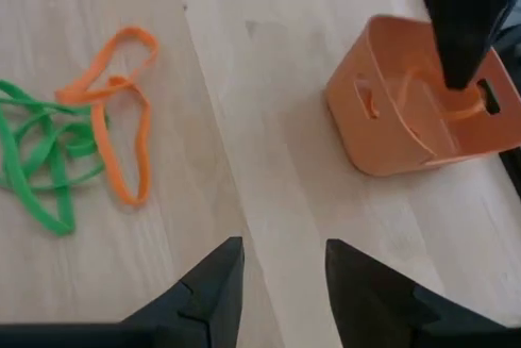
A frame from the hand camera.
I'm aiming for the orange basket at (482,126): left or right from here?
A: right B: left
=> A: right
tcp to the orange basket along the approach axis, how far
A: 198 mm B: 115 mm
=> A: 198 mm
